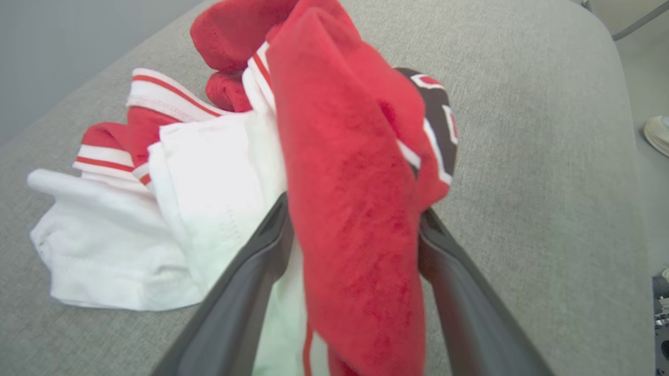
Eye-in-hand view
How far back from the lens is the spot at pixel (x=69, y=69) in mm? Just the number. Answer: 377
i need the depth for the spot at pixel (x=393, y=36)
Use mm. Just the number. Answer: 273
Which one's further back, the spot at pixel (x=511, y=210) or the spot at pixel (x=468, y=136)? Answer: spot at pixel (x=468, y=136)
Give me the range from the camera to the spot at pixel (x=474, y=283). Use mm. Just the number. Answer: 66
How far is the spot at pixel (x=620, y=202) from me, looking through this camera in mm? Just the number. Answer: 179
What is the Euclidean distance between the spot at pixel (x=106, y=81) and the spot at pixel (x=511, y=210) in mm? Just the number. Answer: 355
